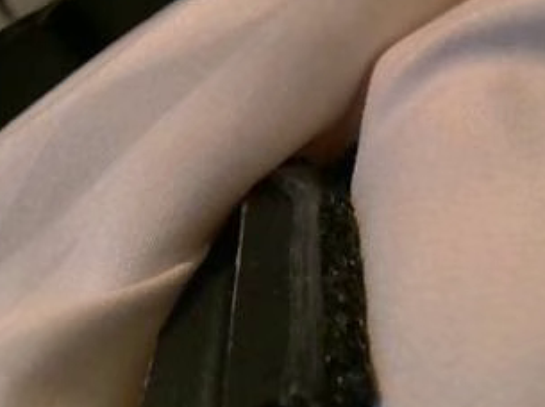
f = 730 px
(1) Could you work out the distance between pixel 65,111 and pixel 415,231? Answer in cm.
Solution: 5.0
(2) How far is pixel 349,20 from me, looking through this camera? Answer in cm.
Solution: 8.6
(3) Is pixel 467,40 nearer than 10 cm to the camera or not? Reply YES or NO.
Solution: YES
